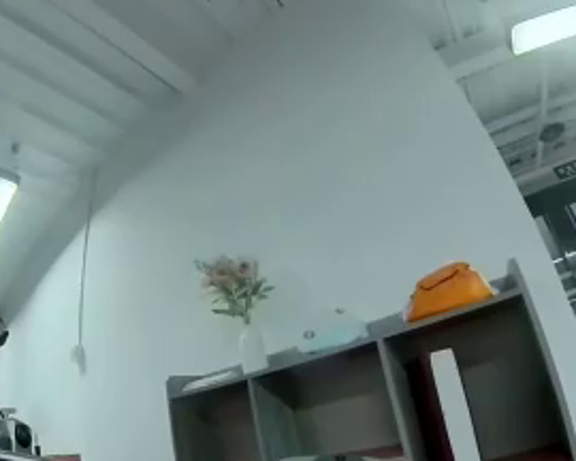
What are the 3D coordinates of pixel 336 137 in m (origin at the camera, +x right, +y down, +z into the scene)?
(0.135, -0.276, 0.948)

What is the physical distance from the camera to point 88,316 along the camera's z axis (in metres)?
1.58

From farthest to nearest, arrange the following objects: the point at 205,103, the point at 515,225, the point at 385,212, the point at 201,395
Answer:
the point at 205,103 → the point at 201,395 → the point at 385,212 → the point at 515,225

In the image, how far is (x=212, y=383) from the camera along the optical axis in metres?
0.74

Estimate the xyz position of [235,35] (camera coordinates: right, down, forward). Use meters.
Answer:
(-0.299, -1.040, 1.671)

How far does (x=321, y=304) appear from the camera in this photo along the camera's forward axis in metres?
0.77

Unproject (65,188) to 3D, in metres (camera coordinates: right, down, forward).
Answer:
(-1.682, -0.364, 2.311)

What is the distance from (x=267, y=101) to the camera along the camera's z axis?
4.029 feet

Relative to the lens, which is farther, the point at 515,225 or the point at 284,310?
the point at 284,310

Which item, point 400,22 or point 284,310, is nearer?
point 284,310

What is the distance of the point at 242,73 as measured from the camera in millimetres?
1441

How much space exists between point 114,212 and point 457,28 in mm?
2194

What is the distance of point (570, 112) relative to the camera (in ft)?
6.37

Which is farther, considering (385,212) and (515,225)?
(385,212)

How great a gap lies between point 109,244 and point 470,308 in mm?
1728

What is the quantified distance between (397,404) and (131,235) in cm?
143.7

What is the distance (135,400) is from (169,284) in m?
0.48

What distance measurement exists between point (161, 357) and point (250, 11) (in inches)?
65.14

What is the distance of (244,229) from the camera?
40.71 inches

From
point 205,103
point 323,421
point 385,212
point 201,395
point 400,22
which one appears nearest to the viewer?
point 323,421

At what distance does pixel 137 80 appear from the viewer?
1812mm

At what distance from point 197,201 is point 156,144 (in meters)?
0.66

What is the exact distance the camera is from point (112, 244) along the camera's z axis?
1.63 meters
